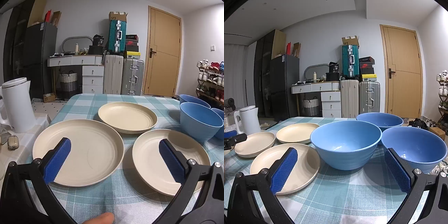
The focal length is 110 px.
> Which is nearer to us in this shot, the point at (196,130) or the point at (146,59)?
point at (196,130)
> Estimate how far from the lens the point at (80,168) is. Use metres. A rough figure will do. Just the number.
0.2
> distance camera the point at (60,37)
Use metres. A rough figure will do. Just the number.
1.9
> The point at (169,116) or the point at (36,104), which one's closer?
point at (169,116)
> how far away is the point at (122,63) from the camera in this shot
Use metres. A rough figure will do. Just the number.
1.8
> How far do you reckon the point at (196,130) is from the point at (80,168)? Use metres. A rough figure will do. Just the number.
0.3
